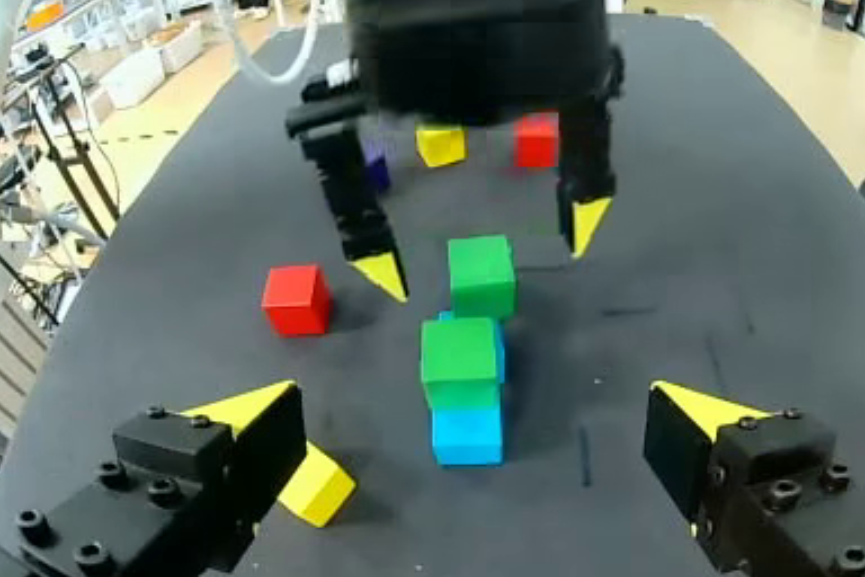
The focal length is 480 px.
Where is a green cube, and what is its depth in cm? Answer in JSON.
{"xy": [480, 262], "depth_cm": 22.4}
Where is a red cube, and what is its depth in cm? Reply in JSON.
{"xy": [293, 296], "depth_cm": 24.6}
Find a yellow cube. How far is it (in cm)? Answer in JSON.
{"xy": [320, 485], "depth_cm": 16.9}
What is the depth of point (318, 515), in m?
0.17
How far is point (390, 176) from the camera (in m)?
0.37
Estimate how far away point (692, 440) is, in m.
0.08
